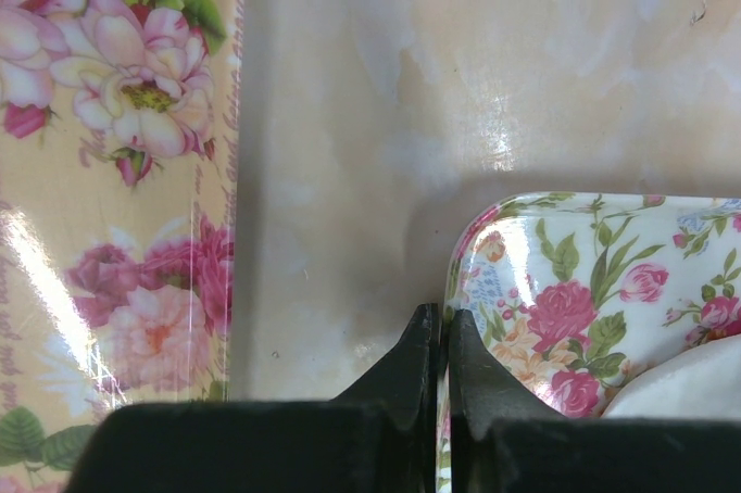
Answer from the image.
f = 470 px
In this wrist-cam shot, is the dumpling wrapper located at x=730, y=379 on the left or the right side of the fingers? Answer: right
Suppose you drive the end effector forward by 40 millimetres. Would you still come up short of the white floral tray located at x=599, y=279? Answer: no
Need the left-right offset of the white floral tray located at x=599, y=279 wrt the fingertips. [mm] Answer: right by 54
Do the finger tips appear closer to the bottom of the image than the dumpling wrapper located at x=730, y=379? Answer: no
